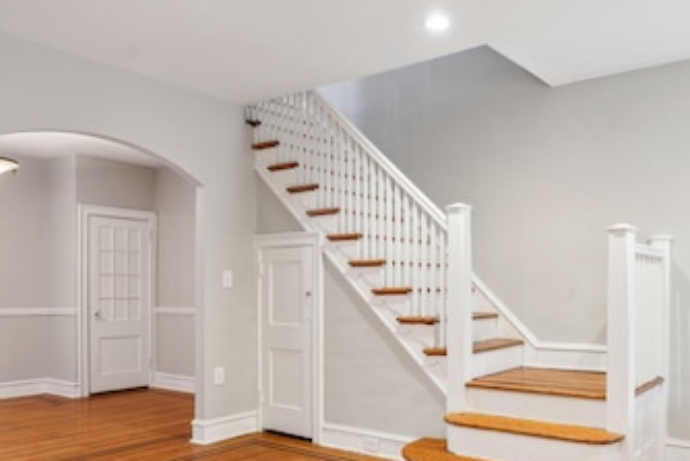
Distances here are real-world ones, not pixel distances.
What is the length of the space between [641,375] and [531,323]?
1209mm

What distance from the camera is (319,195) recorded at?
4.92m

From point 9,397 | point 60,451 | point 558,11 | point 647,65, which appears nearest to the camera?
point 558,11

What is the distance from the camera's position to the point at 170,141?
4.77 meters

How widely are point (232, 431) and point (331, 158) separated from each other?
7.73ft

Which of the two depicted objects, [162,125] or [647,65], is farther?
[162,125]

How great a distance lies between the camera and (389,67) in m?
4.27

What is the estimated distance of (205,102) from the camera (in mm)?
5056

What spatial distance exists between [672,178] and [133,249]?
6.14 metres

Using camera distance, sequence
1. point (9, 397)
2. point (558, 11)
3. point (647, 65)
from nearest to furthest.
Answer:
point (558, 11) < point (647, 65) < point (9, 397)

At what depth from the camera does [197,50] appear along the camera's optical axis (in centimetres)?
416

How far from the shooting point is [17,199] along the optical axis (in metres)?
7.46

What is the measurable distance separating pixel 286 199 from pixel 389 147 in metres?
1.13

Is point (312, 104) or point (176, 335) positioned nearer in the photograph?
point (312, 104)

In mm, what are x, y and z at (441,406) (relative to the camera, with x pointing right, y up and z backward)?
(667, -1208, -3935)

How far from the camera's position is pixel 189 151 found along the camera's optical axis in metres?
4.89

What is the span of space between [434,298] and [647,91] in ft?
6.86

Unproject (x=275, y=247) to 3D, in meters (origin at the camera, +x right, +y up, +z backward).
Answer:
(-0.54, -0.16, -5.14)

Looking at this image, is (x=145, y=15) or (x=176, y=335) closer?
(x=145, y=15)

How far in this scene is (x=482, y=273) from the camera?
4.77 metres

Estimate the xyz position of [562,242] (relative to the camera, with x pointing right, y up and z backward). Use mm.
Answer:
(1666, -96, -4329)

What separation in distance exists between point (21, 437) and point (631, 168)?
5.24 meters

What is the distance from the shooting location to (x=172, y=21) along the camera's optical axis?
3.74 m
